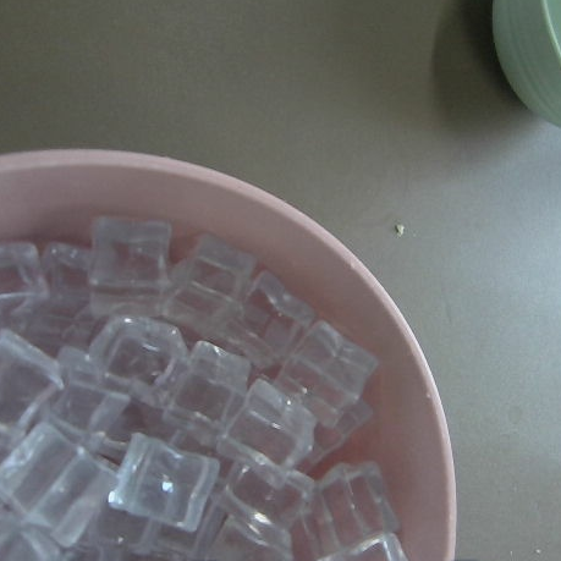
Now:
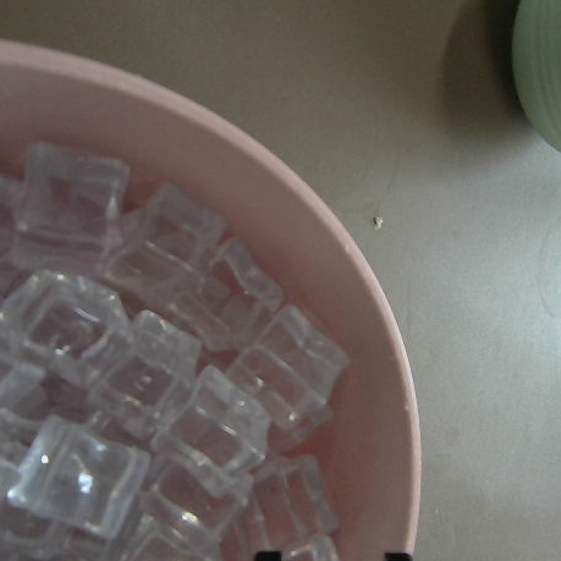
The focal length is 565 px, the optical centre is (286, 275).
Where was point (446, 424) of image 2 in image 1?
[507, 404]
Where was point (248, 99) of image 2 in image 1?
[260, 148]
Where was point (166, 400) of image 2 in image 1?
[227, 412]
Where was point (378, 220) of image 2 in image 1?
[399, 228]
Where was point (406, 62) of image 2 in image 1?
[397, 82]
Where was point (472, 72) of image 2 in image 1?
[462, 75]
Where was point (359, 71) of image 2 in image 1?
[355, 100]
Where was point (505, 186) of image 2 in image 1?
[518, 170]
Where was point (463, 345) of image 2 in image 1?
[508, 326]
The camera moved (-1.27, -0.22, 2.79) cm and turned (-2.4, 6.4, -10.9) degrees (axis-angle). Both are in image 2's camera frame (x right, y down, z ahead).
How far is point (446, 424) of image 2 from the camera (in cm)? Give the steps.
Same point in image 1: (507, 404)
Lens distortion: small
Without the rotation = (507, 404) rotated by (2.4, -6.4, 10.9) degrees = (411, 407)
Disparity in x = 411 − 446 = -35 px
Pixels from centre = 411 − 286 = 125 px
Depth = (focal length × move right − pixels from centre × move ahead) ÷ disparity = (565 × (-1.27) − 125 × 2.79) ÷ (-35) = (-717.55 − 348.75) ÷ (-35) = -1066.3 ÷ (-35) = 30.5 cm
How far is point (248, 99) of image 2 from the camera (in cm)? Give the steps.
Same point in image 1: (260, 148)
Lens distortion: small
Without the rotation = (260, 148) rotated by (2.4, -6.4, 10.9) degrees = (223, 113)
Disparity in x = 223 − 248 = -25 px
Pixels from centre = 223 − 286 = -63 px
Depth = (focal length × move right − pixels from centre × move ahead) ÷ disparity = (565 × (-1.27) − (-63) × 2.79) ÷ (-25) = (-717.55 − (-175.77)) ÷ (-25) = -541.78 ÷ (-25) = 21.7 cm
